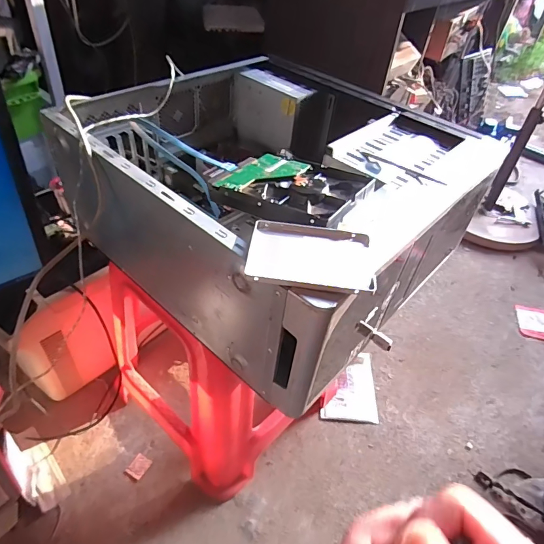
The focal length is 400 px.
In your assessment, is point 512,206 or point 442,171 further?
point 512,206

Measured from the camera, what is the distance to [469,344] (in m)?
1.100

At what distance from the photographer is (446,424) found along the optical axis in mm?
921

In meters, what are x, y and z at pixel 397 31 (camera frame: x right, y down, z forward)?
(0.322, -0.615, 1.027)

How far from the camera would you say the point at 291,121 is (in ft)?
2.129

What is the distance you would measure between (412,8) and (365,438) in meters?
1.112

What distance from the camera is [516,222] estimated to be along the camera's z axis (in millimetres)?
1482

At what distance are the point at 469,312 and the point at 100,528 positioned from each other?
107.2 cm

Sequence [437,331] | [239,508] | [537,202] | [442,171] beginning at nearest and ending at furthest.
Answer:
1. [442,171]
2. [239,508]
3. [437,331]
4. [537,202]

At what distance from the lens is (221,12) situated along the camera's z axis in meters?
1.736

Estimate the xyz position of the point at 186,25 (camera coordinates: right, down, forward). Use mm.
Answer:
(-378, -1082, 1763)

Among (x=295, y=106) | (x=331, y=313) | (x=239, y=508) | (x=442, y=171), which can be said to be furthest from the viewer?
(x=239, y=508)

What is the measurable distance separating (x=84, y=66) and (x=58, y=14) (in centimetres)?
15.6

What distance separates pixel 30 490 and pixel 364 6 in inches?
52.21

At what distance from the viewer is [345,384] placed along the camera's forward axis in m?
0.957

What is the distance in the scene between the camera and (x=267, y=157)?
1.552 ft

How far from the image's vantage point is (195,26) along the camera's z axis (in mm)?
1810

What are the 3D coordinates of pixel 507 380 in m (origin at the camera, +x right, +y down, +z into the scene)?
(0.605, 0.278, 1.031)

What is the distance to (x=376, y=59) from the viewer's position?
42.66 inches

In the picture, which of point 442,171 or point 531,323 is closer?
point 442,171

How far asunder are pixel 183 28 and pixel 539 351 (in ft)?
5.991

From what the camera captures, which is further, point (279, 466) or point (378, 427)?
point (378, 427)

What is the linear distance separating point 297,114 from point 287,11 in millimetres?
702
